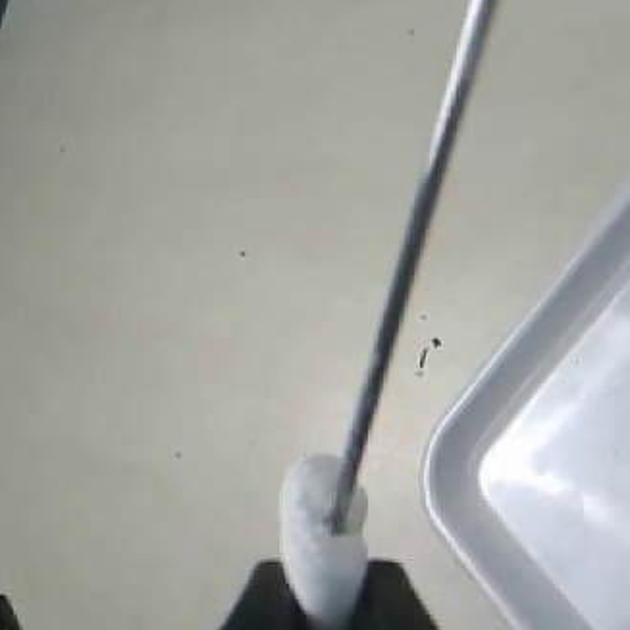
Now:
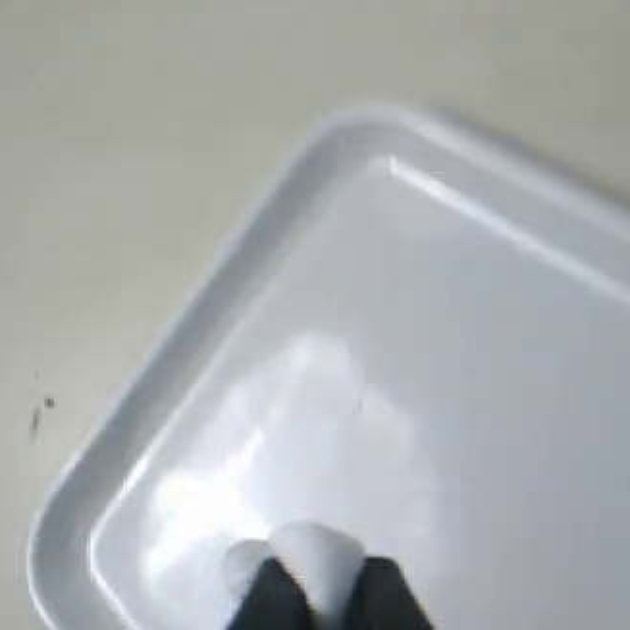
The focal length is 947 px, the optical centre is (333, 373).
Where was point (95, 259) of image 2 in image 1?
[480, 212]
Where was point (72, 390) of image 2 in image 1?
[459, 331]
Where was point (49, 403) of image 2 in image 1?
[435, 342]
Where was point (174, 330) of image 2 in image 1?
[568, 277]
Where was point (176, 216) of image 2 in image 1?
[563, 172]
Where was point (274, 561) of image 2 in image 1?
on the gripper
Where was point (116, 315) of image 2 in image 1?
[502, 263]
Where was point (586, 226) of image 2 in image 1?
out of view
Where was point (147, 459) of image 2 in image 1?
[537, 394]
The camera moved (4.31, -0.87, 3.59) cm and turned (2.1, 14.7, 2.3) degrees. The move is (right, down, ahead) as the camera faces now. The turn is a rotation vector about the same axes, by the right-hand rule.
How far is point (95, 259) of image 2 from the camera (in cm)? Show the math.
Match in image 1: (480, 212)
Lens distortion: small
Without the rotation = (480, 212) rotated by (-2.1, -14.7, -2.3) degrees = (230, 248)
Shift in x = 230 − 95 = 135 px
Pixels from centre = 230 − 333 = -103 px
Depth = (focal length × move right − pixels from centre × move ahead) ÷ shift = (947 × 4.31 − (-103) × 3.59) ÷ 135 = (4081.57 − (-369.77)) ÷ 135 = 4451.34 ÷ 135 = 33.0 cm
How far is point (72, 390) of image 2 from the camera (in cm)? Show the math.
Match in image 1: (459, 331)
Lens distortion: small
Without the rotation = (459, 331) rotated by (-2.1, -14.7, -2.3) degrees = (214, 366)
Shift in x = 214 − 72 = 142 px
Pixels from centre = 214 − 333 = -119 px
Depth = (focal length × move right − pixels from centre × move ahead) ÷ shift = (947 × 4.31 − (-119) × 3.59) ÷ 142 = (4081.57 − (-427.21)) ÷ 142 = 4508.78 ÷ 142 = 31.8 cm
